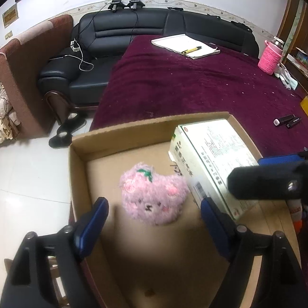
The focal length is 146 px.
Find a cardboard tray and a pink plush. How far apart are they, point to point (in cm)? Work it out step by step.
Cardboard tray: pixel (77, 166), depth ≈ 12.9 cm
Pink plush: pixel (153, 194), depth ≈ 11.2 cm
Offset in the image plane ≈ 7.8 cm
Depth offset = 12.9 − 11.2 = 1.7 cm
Distance = √(offset in the image plane² + depth offset²) = √(7.8² + 1.7²) = 8.0 cm
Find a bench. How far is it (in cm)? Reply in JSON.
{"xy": [203, 90], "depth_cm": 25.5}
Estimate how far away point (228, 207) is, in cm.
10.2
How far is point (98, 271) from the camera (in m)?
0.08
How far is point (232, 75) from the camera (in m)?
0.31
